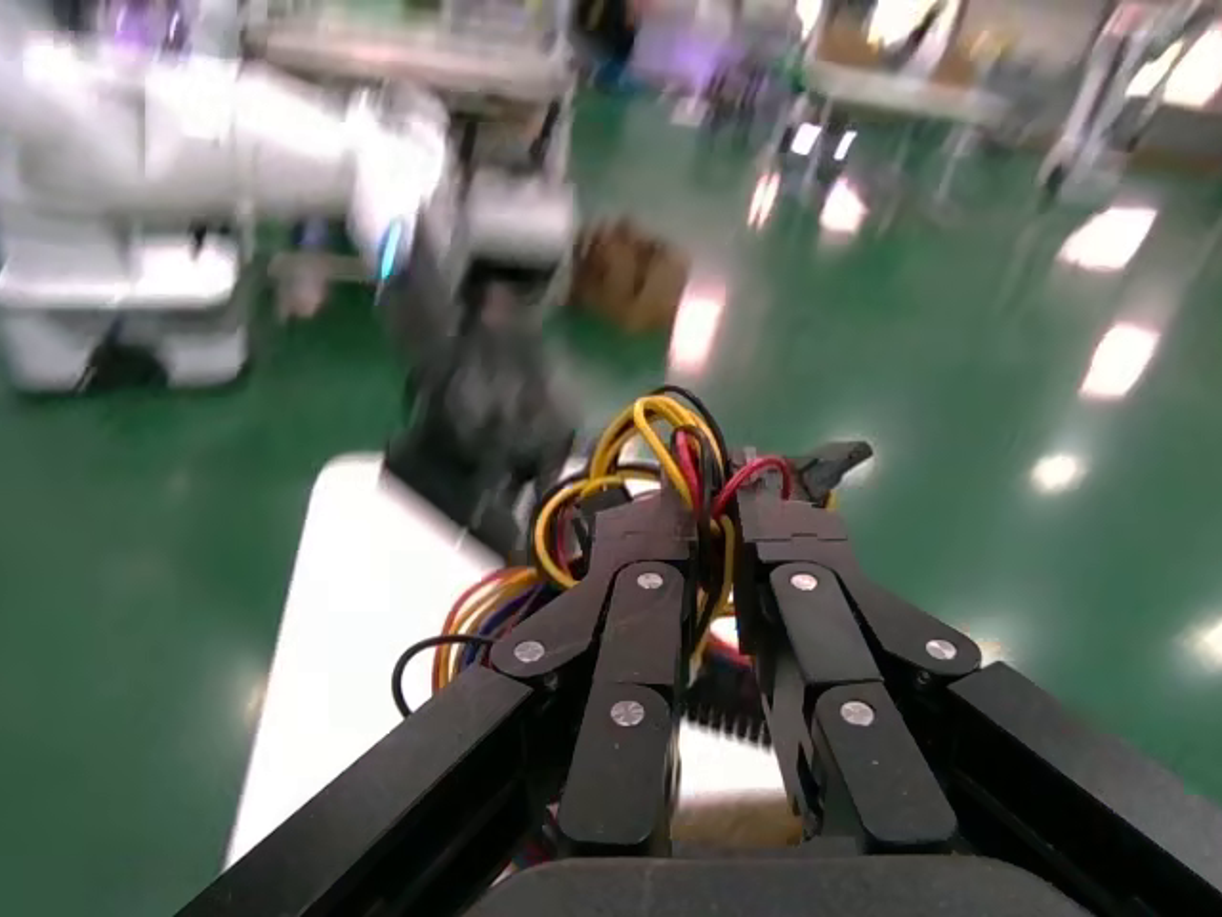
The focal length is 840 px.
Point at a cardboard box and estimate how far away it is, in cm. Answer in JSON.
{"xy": [629, 281], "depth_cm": 322.0}
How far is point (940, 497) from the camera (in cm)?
265.4
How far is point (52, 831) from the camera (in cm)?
139.2
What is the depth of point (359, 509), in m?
1.055
